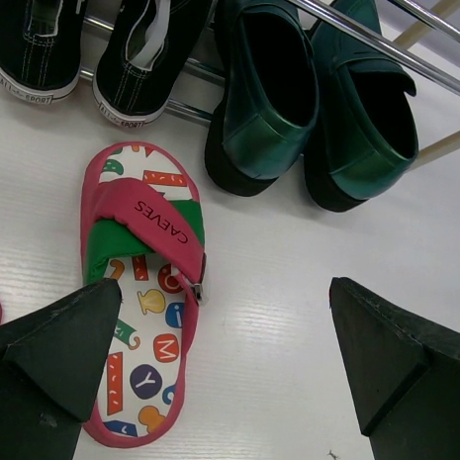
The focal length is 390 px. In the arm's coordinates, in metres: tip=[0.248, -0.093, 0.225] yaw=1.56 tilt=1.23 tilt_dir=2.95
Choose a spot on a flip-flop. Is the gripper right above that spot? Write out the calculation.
Flip-flop: pixel (140, 210)
Going straight down, the gripper lands at: (129, 324)
Error right in the picture ≈ -0.007 m (measured in the arm's xy plane; from this camera angle, the point appears right of the landing spot)
Error up in the picture ≈ 0.077 m
Picture right, in the arm's axes = (cos(yaw), sin(yaw)) = (cos(1.56), sin(1.56)) = (0.011, 1.000)
Picture up, in the arm's axes = (-sin(yaw), cos(yaw)) = (-1.000, 0.011)
Move = error right × picture right + error up × picture up = -0.007 × (0.011, 1.000) + 0.077 × (-1.000, 0.011) = (-0.077, -0.006) m
New position = tip + move = (0.248, -0.093) + (-0.077, -0.006) = (0.171, -0.099) m
Distance to move = √((-0.077)² + (-0.006)²) = 0.077 m
Lined up (within 0.02 m)? 0.077 ≥ 0.02, so no
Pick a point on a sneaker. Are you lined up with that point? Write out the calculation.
Sneaker: pixel (35, 34)
Going straight down, the gripper lands at: (129, 324)
Error right in the picture ≈ -0.092 m
Error up in the picture ≈ 0.191 m
Picture right, in the arm's axes = (cos(yaw), sin(yaw)) = (cos(1.56), sin(1.56)) = (0.011, 1.000)
Picture up, in the arm's axes = (-sin(yaw), cos(yaw)) = (-1.000, 0.011)
Move = error right × picture right + error up × picture up = -0.092 × (0.011, 1.000) + 0.191 × (-1.000, 0.011) = (-0.192, -0.090) m
New position = tip + move = (0.248, -0.093) + (-0.192, -0.090) = (0.056, -0.183) m
Distance to move = √((-0.192)² + (-0.090)²) = 0.212 m
Lined up (within 0.02 m)? 0.212 ≥ 0.02, so no
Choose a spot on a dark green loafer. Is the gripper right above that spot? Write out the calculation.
Dark green loafer: pixel (263, 119)
Going straight down, the gripper lands at: (129, 324)
Error right in the picture ≈ 0.073 m
Error up in the picture ≈ 0.152 m
Picture right, in the arm's axes = (cos(yaw), sin(yaw)) = (cos(1.56), sin(1.56)) = (0.011, 1.000)
Picture up, in the arm's axes = (-sin(yaw), cos(yaw)) = (-1.000, 0.011)
Move = error right × picture right + error up × picture up = 0.073 × (0.011, 1.000) + 0.152 × (-1.000, 0.011) = (-0.151, 0.075) m
New position = tip + move = (0.248, -0.093) + (-0.151, 0.075) = (0.097, -0.018) m
Distance to move = √((-0.151)² + 0.075²) = 0.169 m
Lined up (within 0.02 m)? 0.169 ≥ 0.02, so no
